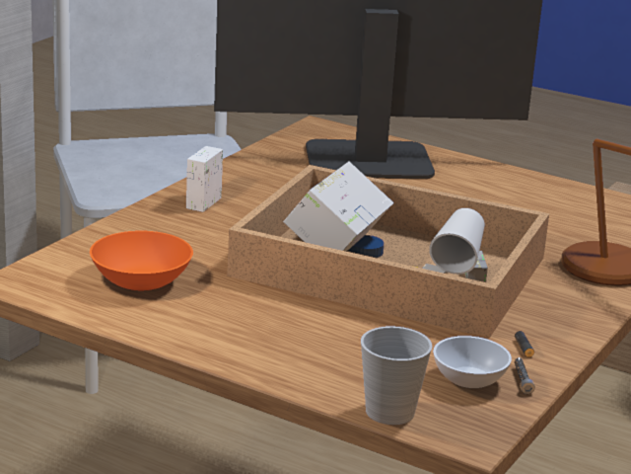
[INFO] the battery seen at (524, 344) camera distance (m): 1.91
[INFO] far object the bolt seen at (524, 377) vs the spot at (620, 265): spot at (620, 265)
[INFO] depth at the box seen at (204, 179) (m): 2.27
